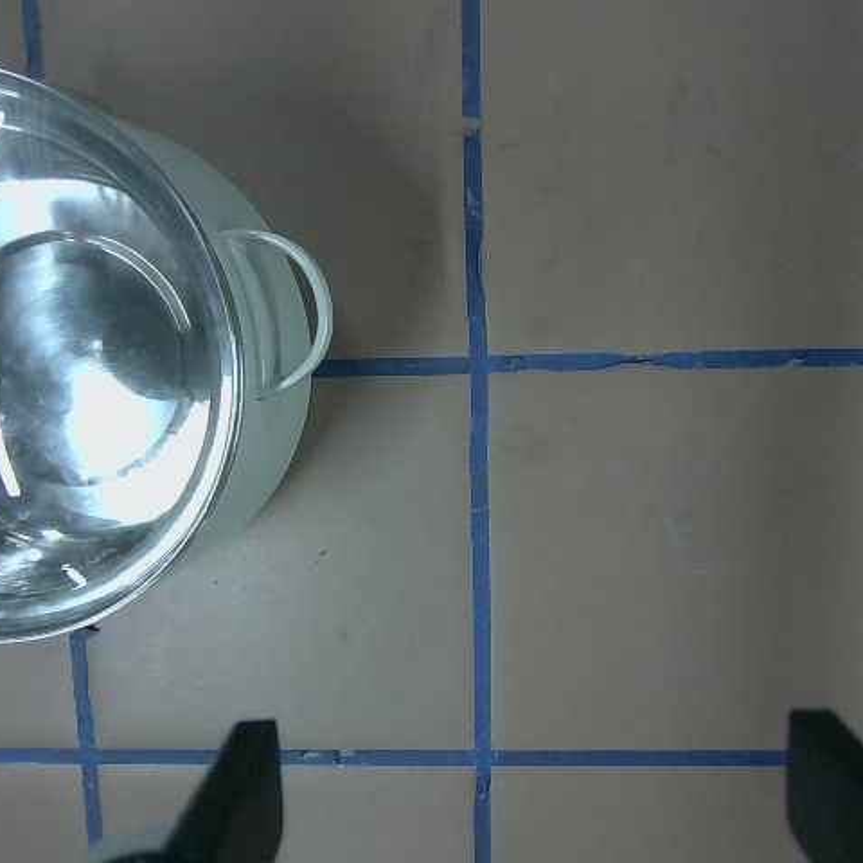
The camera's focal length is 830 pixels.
Estimate the vertical offset, in the gripper's own frame, from the end-effector axis to the pot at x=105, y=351. Use metres. Reply in plain English. -> Go 0.074m up.
Teleop check — nudging the hand 0.1m forward, would it still be short of the pot? (Y/N) -> Y.
What's the lateral misalignment of the pot relative to the jaws, in metres? Reply in plain English. -> Something like 0.202m left.
